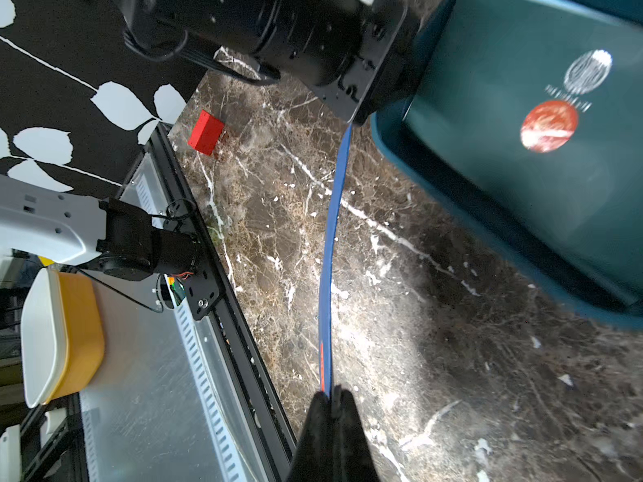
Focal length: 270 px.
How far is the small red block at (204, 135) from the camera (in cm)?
41.9
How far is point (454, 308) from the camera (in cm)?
24.6
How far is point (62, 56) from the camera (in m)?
0.434
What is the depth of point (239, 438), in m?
0.351
